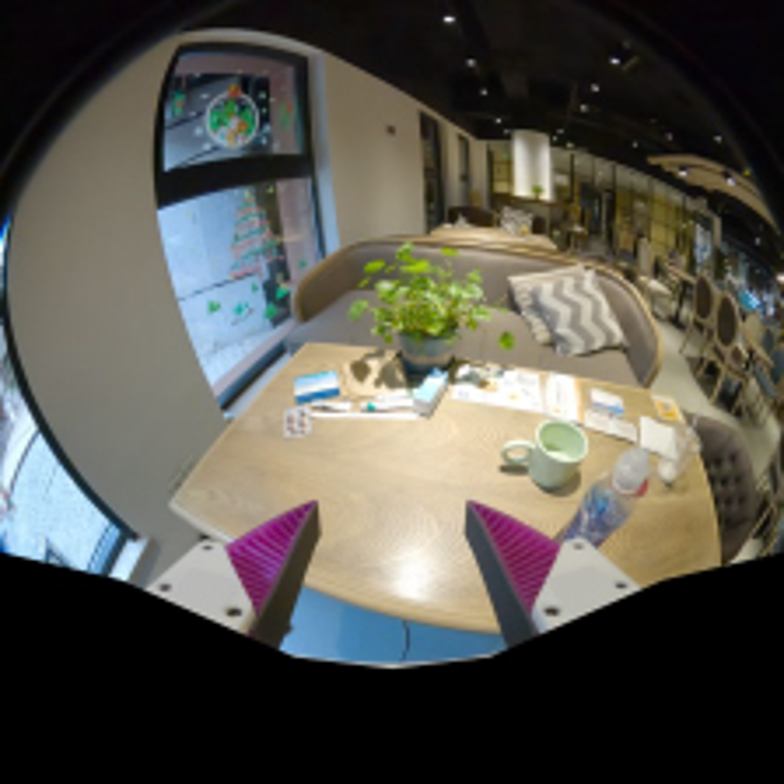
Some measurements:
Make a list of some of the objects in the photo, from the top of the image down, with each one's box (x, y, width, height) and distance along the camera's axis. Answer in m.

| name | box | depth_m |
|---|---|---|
| grey zigzag pillow | [500, 206, 32, 28] | 3.252 |
| grey sofa | [287, 238, 375, 150] | 1.595 |
| green potted plant | [346, 242, 158, 129] | 0.638 |
| grey zigzag pillow | [508, 266, 80, 80] | 1.395 |
| grey zigzag pillow | [532, 273, 94, 84] | 1.184 |
| blue and white box | [294, 371, 46, 31] | 0.698 |
| blue and white box | [413, 371, 35, 45] | 0.636 |
| light green mug | [500, 420, 88, 70] | 0.535 |

